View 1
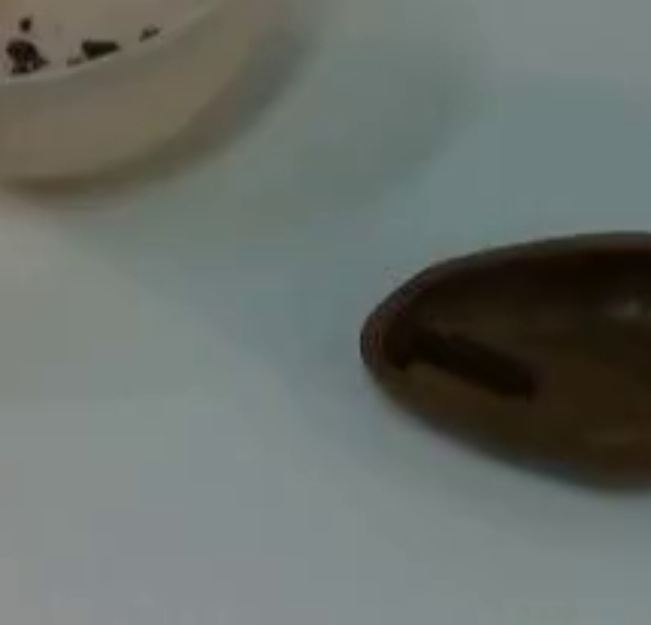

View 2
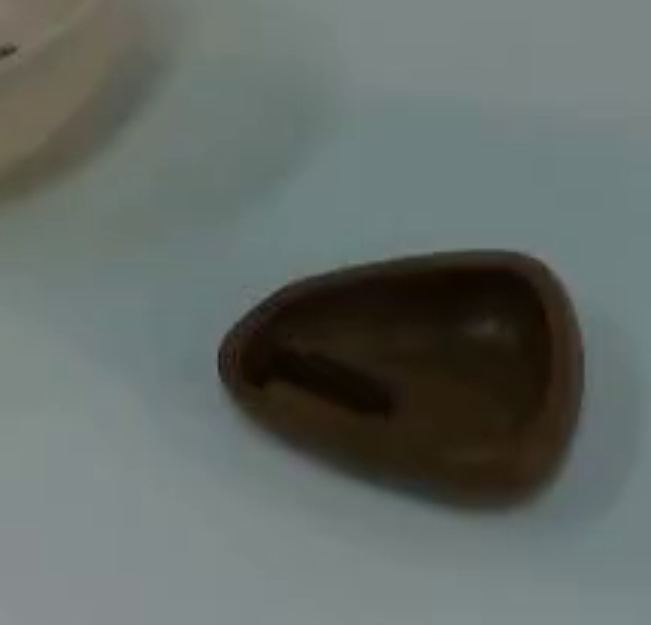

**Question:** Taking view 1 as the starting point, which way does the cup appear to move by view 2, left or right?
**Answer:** left

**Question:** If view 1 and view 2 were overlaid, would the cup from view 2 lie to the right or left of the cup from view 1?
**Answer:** left

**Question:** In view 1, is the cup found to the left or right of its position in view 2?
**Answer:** right

